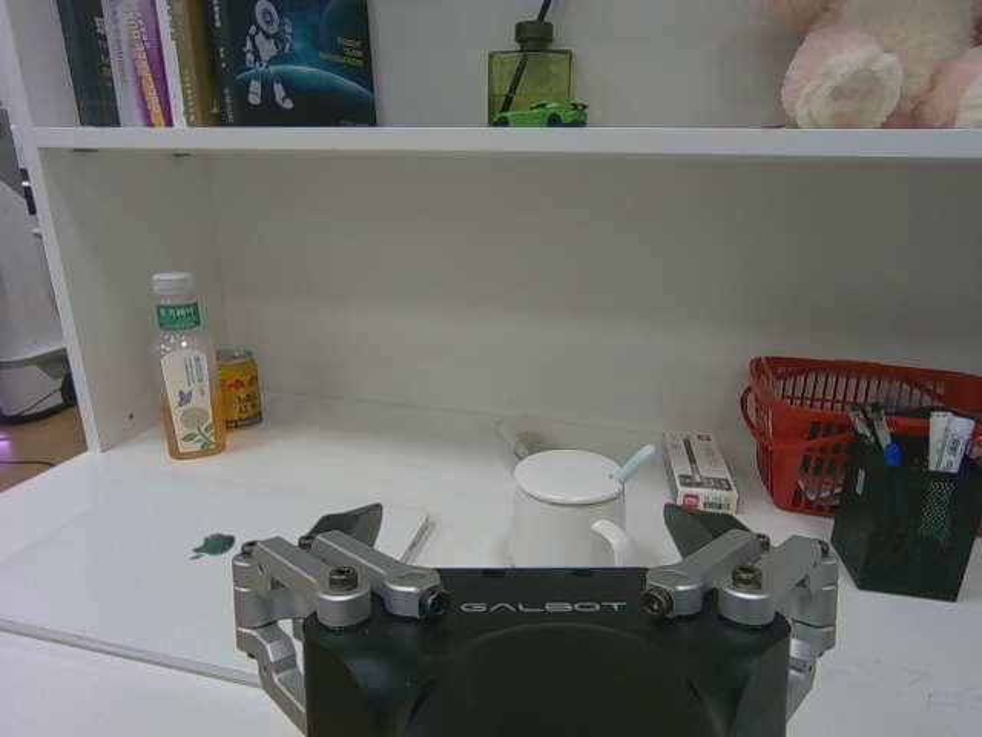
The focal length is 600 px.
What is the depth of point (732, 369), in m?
0.714
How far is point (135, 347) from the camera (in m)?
0.712
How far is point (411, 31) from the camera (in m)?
0.685
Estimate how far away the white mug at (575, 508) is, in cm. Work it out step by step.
Physical size: about 8.0 cm
Edge pixels: (514, 508), (625, 508)
Apparent size = 625 - 514 = 111 px
Distance from the camera = focal length * physical size / apparent size = 600 * 8.0 / 111 = 43.2 cm
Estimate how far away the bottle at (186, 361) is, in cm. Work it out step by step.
Physical size: about 20.2 cm
Edge pixels: (175, 271), (198, 456)
Apparent size = sqrt((198 - 175)^2 + (456 - 271)^2) = 186 px
Distance from the camera = focal length * physical size / apparent size = 600 * 20.2 / 186 = 65.2 cm
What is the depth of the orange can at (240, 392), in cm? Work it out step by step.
Physical size: about 9.5 cm
Edge pixels: (236, 350), (244, 426)
Apparent size = sqrt((244 - 236)^2 + (426 - 350)^2) = 76 px
Distance from the camera = focal length * physical size / apparent size = 600 * 9.5 / 76 = 75.0 cm
